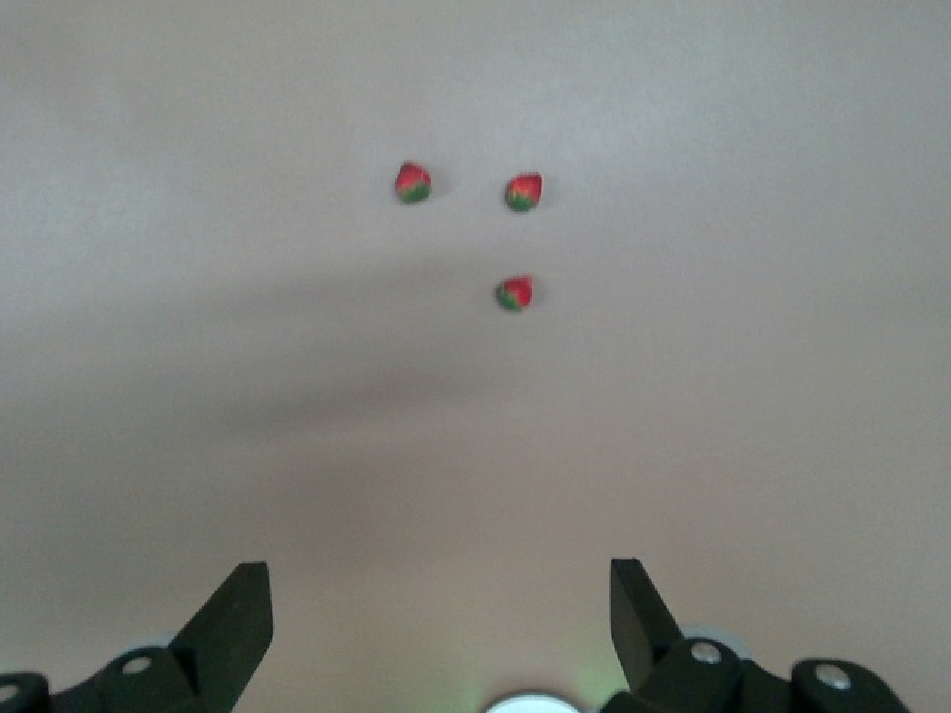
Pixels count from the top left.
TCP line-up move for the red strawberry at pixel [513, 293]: right by 1.9 in, then up by 3.0 in
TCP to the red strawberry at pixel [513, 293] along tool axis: 15.8 in
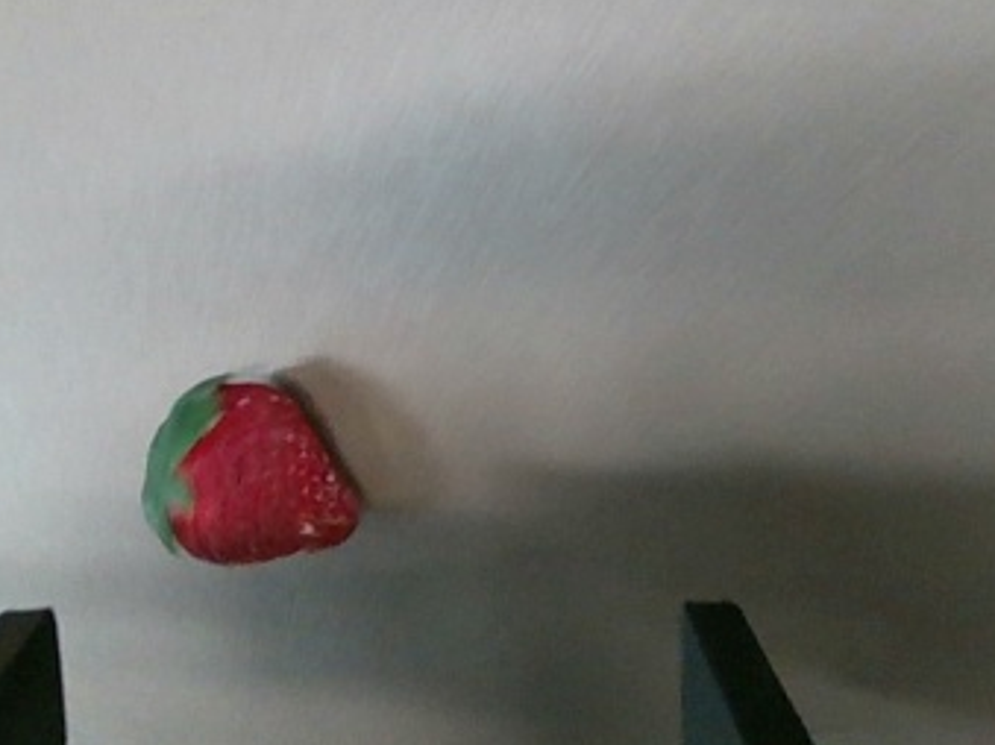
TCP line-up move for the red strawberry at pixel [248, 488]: left by 0.9 in, then up by 0.3 in
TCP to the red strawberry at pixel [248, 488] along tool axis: 1.5 in
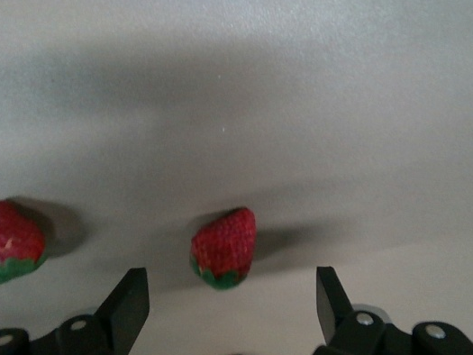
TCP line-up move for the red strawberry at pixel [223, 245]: left by 0.2 in, then up by 0.6 in
